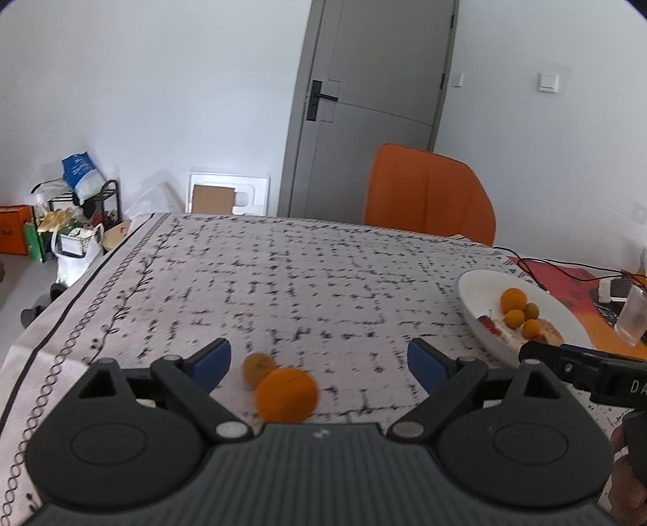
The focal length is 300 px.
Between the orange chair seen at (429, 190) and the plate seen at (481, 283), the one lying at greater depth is the orange chair.
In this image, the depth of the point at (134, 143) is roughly 138cm.
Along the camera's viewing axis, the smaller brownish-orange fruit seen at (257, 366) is 20cm out.
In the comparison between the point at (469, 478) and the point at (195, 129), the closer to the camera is the point at (469, 478).
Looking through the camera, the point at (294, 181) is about 166cm away.
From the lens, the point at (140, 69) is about 117cm away.
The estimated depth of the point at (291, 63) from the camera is 133cm.
